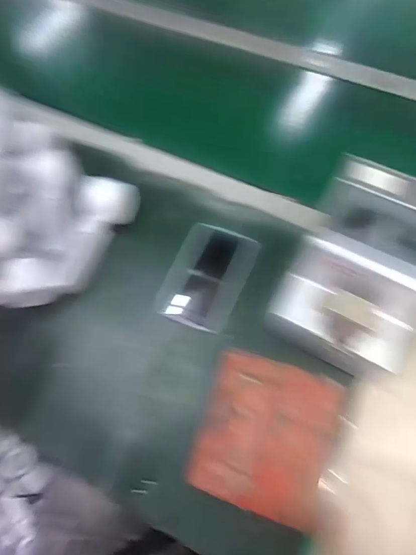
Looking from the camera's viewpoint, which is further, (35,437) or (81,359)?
(81,359)

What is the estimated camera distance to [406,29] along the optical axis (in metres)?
1.114

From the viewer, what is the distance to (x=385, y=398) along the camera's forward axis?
1.306 ft

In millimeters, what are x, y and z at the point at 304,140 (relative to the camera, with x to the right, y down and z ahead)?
(174, -247, 616)

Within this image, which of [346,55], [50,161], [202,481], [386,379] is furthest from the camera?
[346,55]

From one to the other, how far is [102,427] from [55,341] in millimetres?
145

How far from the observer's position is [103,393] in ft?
1.653

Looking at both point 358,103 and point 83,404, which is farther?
point 358,103

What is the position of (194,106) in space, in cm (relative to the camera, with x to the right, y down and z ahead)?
(-2.3, -29.0, 58.0)

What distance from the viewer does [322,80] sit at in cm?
57.6

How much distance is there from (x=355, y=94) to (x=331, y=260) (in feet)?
1.294

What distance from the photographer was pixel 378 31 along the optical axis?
3.770 feet

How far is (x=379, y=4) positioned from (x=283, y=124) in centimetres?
88.2

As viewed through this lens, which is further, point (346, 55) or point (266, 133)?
point (346, 55)

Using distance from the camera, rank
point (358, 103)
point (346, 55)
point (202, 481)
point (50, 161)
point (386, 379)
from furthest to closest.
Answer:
point (346, 55) > point (358, 103) > point (50, 161) > point (386, 379) > point (202, 481)

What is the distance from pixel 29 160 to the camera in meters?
0.446

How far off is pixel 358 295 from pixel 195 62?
461mm

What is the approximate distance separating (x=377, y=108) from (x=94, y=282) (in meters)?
0.543

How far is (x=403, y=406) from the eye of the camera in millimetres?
392

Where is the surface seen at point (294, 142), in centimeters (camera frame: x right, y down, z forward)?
(15.6, -24.5, 62.0)

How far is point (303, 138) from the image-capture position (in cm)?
61.5

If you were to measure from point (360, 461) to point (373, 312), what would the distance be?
0.166 metres

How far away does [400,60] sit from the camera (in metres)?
1.189
